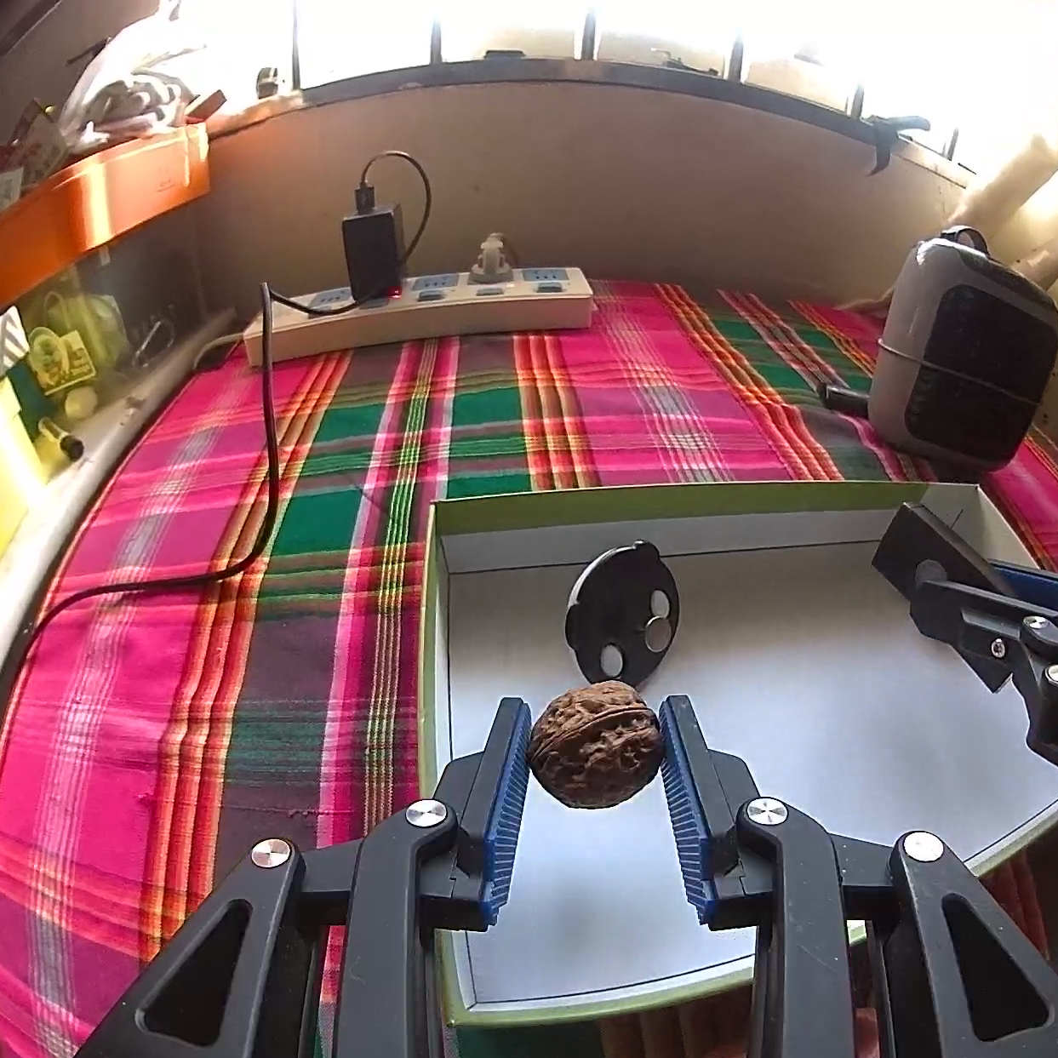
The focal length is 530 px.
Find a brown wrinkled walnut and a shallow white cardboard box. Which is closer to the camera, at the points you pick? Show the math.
Brown wrinkled walnut: pixel (594, 746), depth ~ 10.7 cm
Shallow white cardboard box: pixel (803, 662), depth ~ 17.4 cm
Comparison: 10.7 < 17.4
Answer: brown wrinkled walnut
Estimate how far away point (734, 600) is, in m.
0.189
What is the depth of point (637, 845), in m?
0.131
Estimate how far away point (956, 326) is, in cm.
20.6
